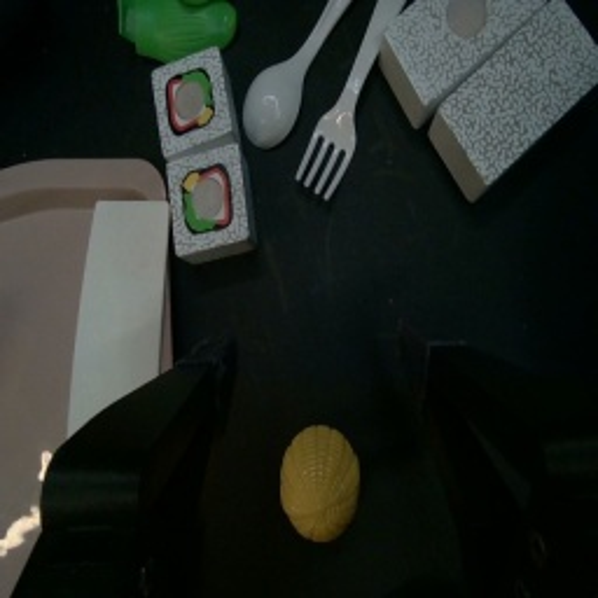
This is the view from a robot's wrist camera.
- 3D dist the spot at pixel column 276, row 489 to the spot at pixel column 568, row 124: 0.193 m
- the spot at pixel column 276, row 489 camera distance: 0.174 m
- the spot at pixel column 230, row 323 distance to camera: 0.182 m
